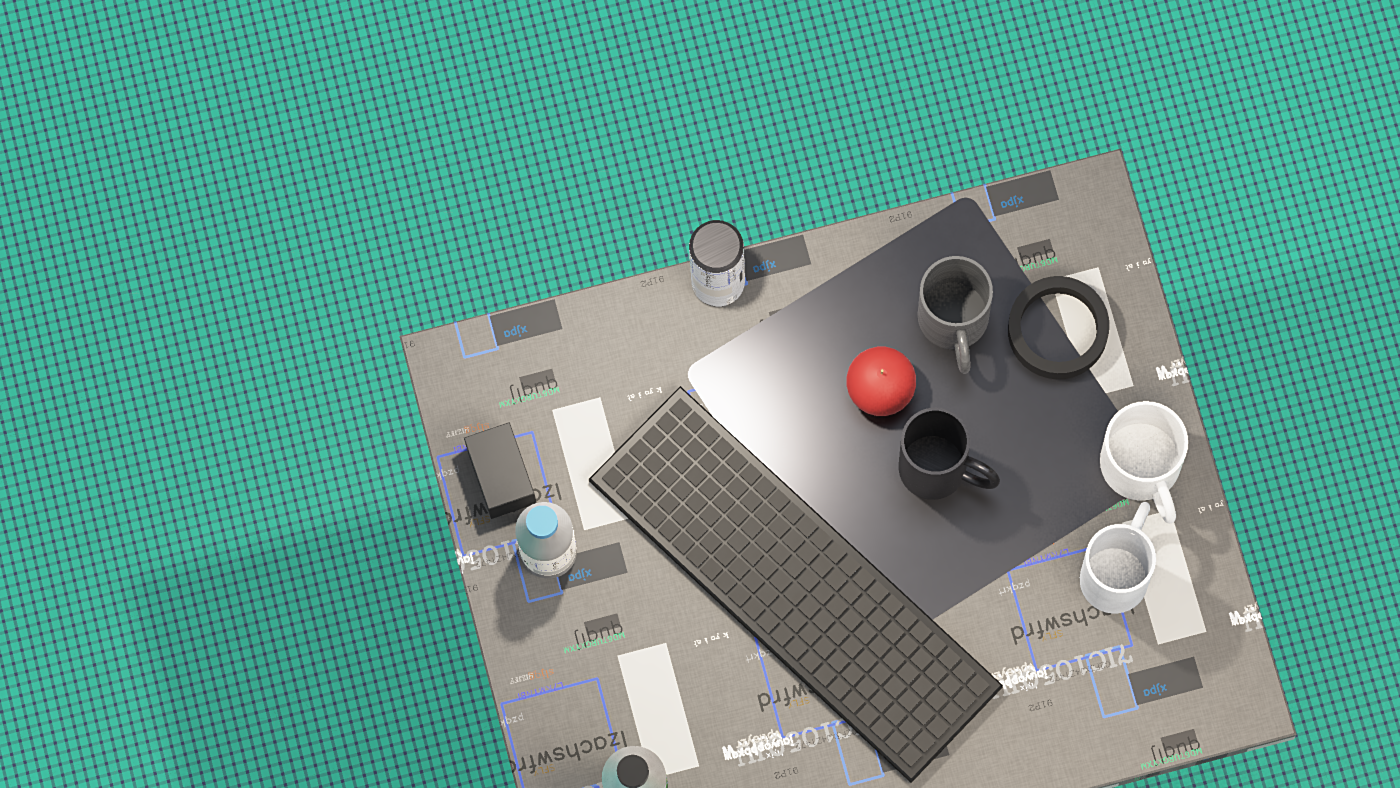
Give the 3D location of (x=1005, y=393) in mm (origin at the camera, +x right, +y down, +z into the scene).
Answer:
(301, 0, 4771)

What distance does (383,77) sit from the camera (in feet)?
19.125

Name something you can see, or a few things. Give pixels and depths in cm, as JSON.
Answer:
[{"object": "can", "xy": [717, 263], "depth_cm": 466.9}]

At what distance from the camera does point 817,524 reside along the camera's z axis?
186.15 inches

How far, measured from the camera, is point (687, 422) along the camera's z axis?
4.752m

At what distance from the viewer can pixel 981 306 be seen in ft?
15.710

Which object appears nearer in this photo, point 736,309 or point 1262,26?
point 736,309

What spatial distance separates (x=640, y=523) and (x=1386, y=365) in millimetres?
1326

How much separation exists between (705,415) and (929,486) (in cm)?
23.7

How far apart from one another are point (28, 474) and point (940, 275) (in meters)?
1.423

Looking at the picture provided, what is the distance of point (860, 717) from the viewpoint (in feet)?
15.348

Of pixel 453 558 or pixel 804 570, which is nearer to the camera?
pixel 804 570

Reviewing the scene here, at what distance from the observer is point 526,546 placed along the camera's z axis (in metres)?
4.638

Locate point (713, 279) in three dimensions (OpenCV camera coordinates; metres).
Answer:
(0.013, -0.111, 4.696)

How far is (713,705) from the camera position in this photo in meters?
4.701

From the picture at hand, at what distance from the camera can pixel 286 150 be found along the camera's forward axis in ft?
19.059

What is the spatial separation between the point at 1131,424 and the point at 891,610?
30.3 cm
